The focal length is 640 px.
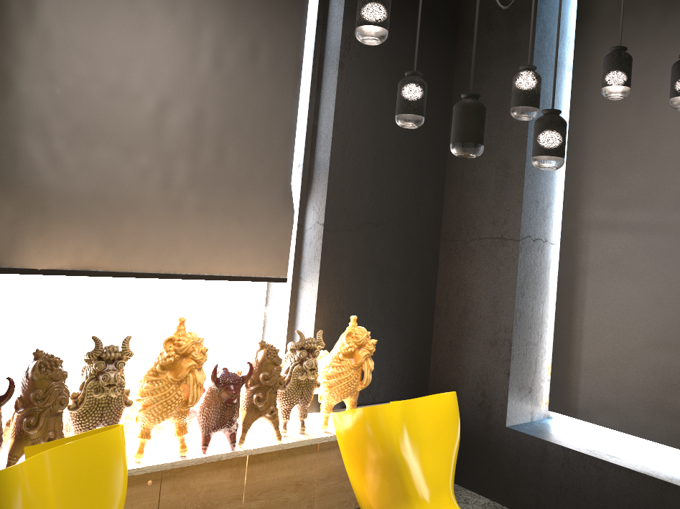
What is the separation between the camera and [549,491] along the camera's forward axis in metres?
3.95

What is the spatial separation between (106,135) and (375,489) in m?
2.20

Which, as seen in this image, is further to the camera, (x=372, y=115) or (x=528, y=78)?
(x=372, y=115)

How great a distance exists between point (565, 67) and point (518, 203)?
3.56 feet

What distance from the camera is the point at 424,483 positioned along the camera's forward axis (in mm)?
3025

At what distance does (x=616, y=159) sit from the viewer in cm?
413

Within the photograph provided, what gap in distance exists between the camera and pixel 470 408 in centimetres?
442

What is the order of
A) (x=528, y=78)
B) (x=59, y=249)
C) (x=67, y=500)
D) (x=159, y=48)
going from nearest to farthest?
(x=67, y=500), (x=528, y=78), (x=59, y=249), (x=159, y=48)

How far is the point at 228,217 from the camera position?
3.79 metres

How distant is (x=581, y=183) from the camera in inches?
170

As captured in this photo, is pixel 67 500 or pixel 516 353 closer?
pixel 67 500

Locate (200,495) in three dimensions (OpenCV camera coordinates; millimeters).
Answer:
(-663, 1143, 3137)

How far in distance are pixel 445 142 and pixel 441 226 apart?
24.6 inches

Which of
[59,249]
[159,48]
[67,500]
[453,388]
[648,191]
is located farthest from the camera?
[453,388]

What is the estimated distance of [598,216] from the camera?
4.21 m

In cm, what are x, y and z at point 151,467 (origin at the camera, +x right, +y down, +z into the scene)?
(-84, 94, 292)

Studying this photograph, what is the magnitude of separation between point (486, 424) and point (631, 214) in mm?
1668

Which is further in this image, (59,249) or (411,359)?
(411,359)

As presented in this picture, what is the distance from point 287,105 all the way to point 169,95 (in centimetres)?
80

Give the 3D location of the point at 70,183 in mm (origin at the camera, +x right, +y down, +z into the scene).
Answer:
(-1356, -360, 3181)

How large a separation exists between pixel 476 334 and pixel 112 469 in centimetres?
279

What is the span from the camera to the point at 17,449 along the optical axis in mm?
2584

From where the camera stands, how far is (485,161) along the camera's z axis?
14.5ft
